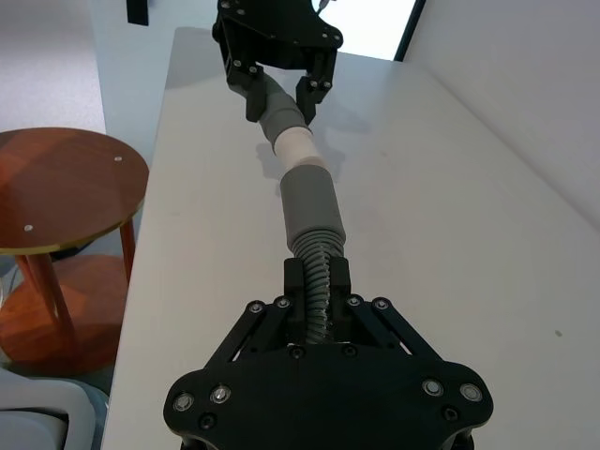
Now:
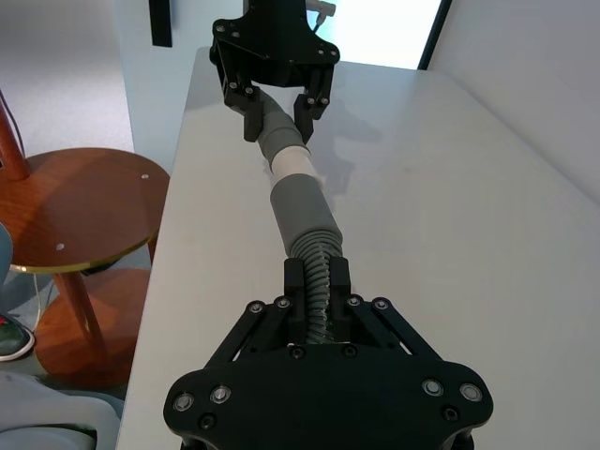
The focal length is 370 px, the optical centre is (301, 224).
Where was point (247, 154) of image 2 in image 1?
[229, 135]
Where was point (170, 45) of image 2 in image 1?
[146, 23]
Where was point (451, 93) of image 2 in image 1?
[427, 85]
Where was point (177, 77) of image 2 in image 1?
[153, 57]
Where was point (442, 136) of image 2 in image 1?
[418, 125]
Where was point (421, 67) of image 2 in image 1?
[397, 59]
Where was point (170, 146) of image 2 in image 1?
[144, 129]
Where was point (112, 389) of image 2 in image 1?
[81, 376]
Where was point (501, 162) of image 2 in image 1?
[472, 152]
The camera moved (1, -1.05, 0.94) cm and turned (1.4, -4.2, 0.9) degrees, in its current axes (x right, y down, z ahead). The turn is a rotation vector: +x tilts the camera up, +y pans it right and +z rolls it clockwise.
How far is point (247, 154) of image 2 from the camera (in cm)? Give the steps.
Same point in image 1: (229, 135)
Lens distortion: small
Without the rotation = (229, 135) rotated by (-1.4, 4.2, -0.9) degrees = (256, 146)
Disparity in x = 256 − 247 = 9 px, too small to triangulate
Depth by eye ≈ 43.0 cm
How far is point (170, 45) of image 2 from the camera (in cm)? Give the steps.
Same point in image 1: (146, 23)
Lens distortion: small
Without the rotation = (146, 23) rotated by (-1.4, 4.2, -0.9) degrees = (176, 42)
Disparity in x = 176 − 170 = 6 px, too small to triangulate
Depth by eye ≈ 88.6 cm
